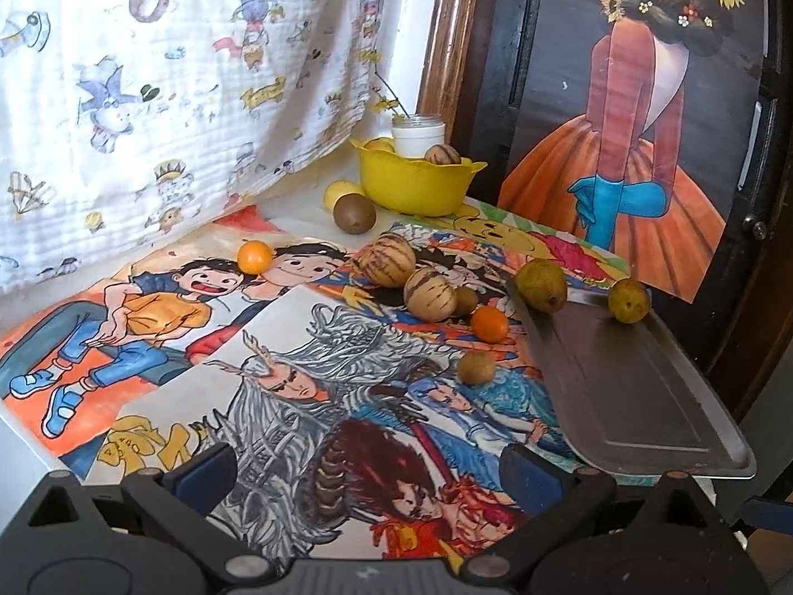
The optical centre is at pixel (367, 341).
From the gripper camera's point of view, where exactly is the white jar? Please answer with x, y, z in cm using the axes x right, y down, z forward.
6.9, -31.5, 54.7
